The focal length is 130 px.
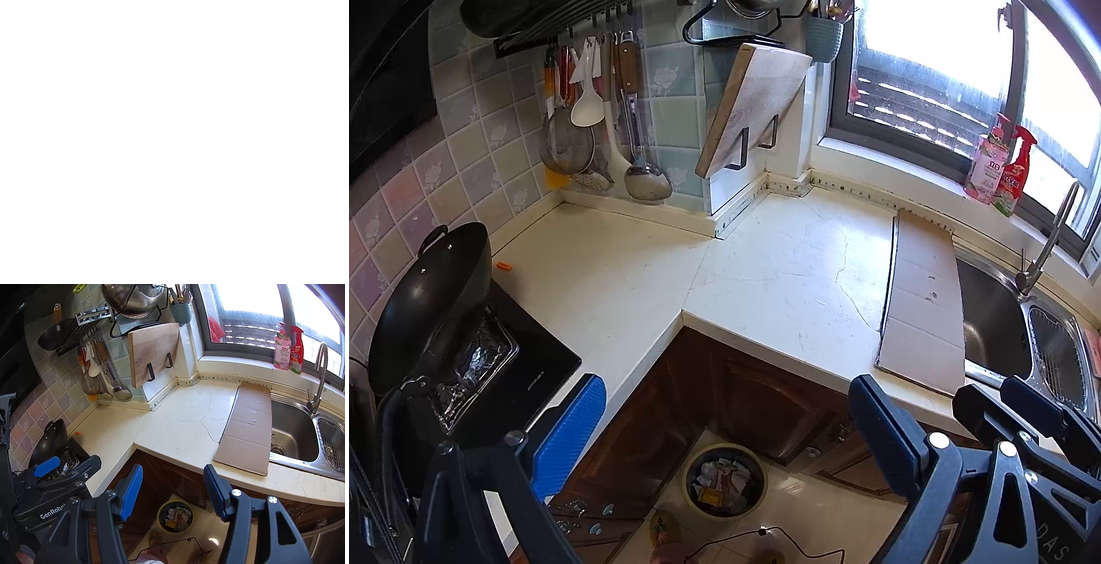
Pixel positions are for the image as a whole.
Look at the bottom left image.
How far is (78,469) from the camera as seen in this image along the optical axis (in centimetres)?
10.1

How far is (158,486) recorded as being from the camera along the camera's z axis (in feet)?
2.582

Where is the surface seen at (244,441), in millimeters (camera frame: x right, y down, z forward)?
(222, 29, 366)

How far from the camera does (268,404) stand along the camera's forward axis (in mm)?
452

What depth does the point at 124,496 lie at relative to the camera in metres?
0.077

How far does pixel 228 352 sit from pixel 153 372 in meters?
0.497

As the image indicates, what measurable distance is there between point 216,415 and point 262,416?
0.184 metres

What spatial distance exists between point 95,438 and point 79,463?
5.99 inches

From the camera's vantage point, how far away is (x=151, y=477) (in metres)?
0.700

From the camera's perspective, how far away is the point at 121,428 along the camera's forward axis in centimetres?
57.4

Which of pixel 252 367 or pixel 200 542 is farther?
pixel 200 542

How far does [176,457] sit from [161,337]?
1.504 ft

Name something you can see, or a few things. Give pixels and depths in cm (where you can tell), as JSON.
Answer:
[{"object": "small orange scrap", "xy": [77, 433], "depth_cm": 66.9}, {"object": "round trash bin", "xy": [159, 518], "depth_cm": 72.9}, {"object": "cable", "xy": [198, 544]}, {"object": "cream counter", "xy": [173, 424], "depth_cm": 50.9}, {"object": "steel sink", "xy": [293, 430]}, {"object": "flat cardboard sheet", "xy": [248, 428], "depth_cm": 39.5}]

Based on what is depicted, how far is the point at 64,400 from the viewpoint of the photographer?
62.6cm

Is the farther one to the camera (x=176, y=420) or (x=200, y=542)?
(x=200, y=542)

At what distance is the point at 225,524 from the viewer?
29.33 inches

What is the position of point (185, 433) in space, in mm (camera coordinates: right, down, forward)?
(45, 3, 463)

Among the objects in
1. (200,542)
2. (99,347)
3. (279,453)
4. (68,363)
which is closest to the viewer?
(99,347)
